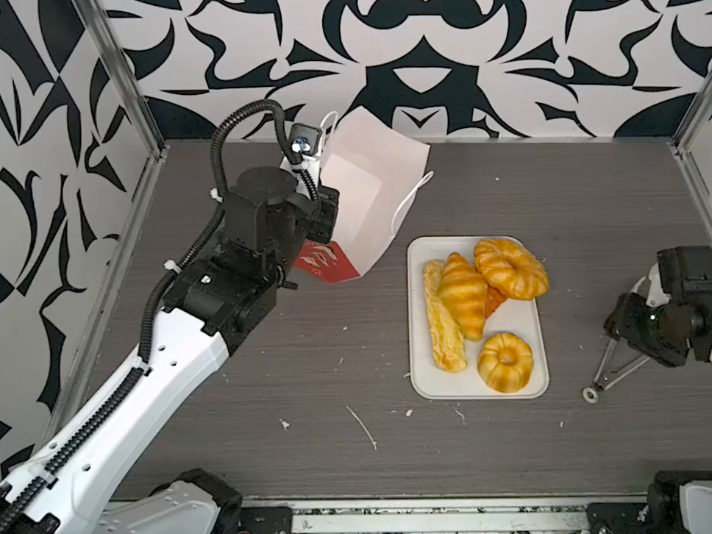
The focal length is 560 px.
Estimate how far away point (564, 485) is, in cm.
79.4
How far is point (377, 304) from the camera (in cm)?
97.1
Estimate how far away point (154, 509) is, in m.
0.56
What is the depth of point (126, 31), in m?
1.06
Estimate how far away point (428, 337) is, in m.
0.92
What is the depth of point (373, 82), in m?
1.16
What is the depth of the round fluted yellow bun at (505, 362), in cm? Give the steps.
Actual size ≈ 9.1 cm
Edge pixels: (485, 382), (525, 342)
Size in the image = sqrt((525 - 485)^2 + (382 - 342)^2) = 57 px
Distance from the camera = focal length * actual size / size in the image = 560 * 9.1 / 57 = 89.4 cm
